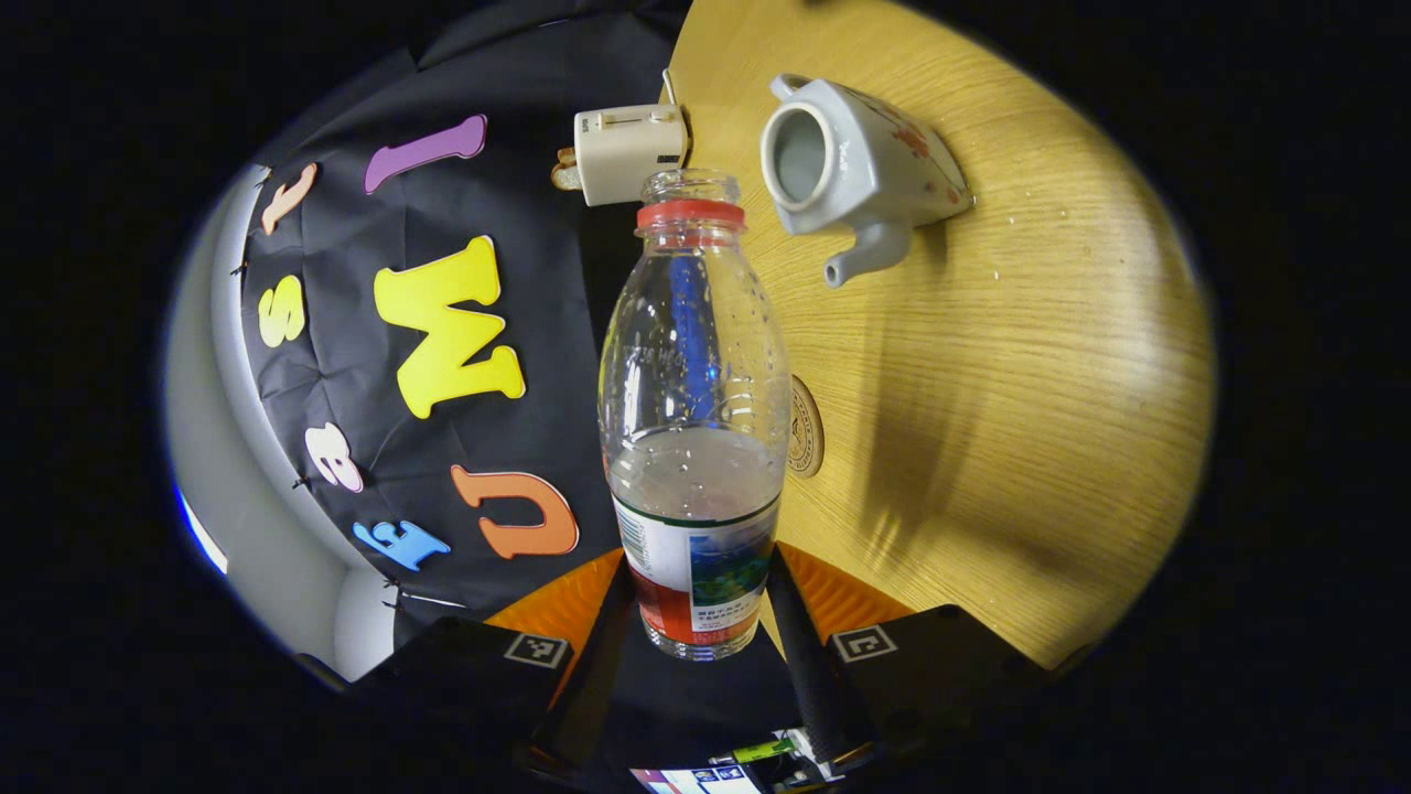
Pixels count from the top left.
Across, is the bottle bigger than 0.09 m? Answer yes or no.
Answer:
no
